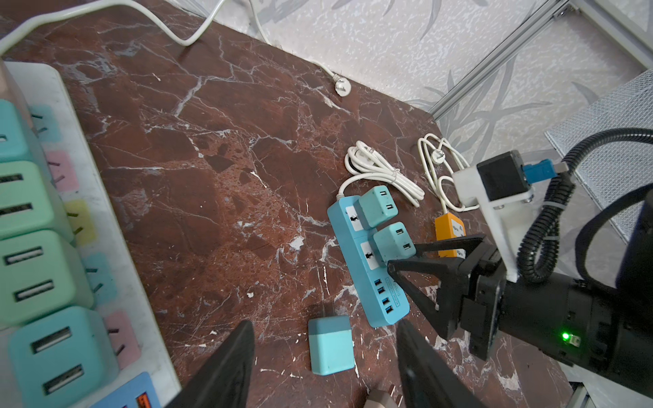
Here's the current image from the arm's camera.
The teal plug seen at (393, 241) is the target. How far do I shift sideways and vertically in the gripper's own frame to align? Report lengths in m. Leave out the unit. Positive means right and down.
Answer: (0.080, 0.072)
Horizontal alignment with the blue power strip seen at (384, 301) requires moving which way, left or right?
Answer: right
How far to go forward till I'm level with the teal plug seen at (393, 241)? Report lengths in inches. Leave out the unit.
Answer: 6.2
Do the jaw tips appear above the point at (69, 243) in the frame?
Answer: no
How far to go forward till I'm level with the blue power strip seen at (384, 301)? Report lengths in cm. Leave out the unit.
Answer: 13.9
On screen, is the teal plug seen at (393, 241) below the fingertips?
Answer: no
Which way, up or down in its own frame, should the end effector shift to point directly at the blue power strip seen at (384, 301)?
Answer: down
